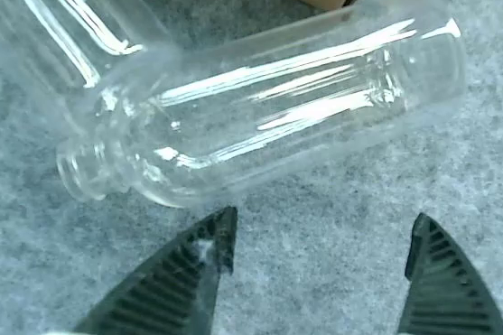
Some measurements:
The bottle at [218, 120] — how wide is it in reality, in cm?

4.8 cm

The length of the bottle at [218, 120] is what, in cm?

14.2 cm

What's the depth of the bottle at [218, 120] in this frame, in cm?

13.4 cm

